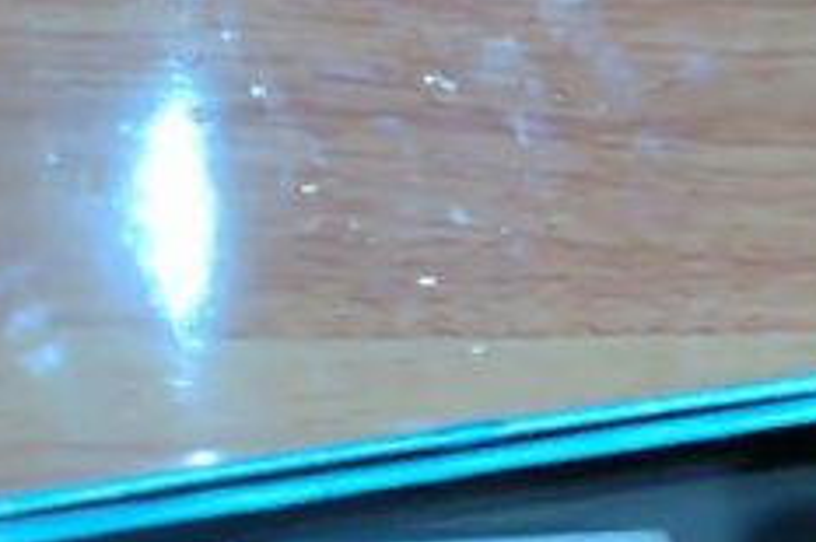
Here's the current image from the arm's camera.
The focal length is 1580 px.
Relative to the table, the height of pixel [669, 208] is 0.0 centimetres.
